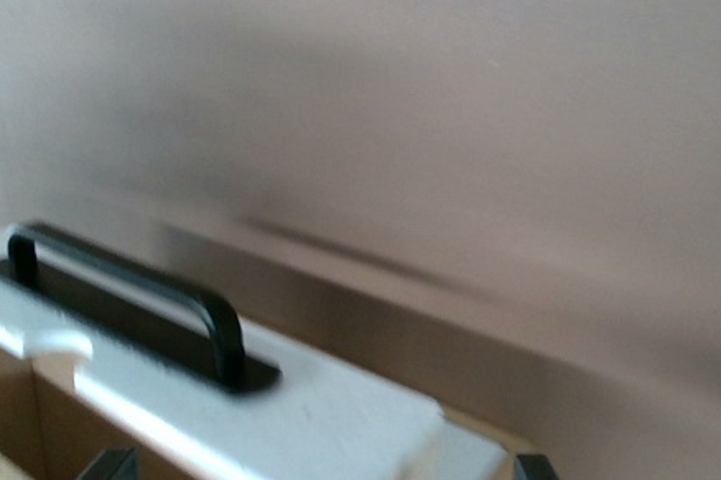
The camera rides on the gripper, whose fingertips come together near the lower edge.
Check whether the handle lies right of the TCP. Answer: No
how far ahead of the gripper tips is the handle along its axis Answer: The handle is 103 millimetres ahead.
What's the image-vertical offset of the handle from the gripper's line in the wrist camera? Answer: Roughly 20 millimetres up.
